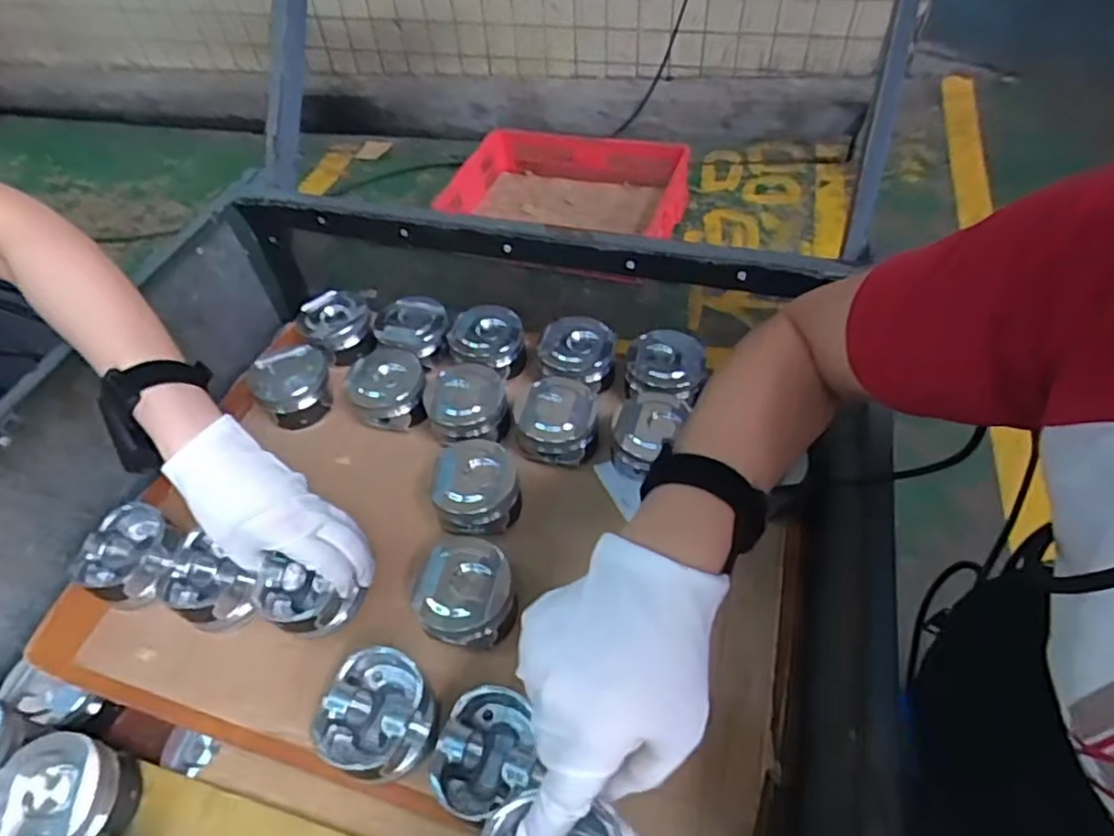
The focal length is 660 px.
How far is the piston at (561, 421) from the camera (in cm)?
67.9
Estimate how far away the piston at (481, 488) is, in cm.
63.4
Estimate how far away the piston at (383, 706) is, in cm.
50.8
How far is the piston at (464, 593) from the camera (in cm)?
57.0
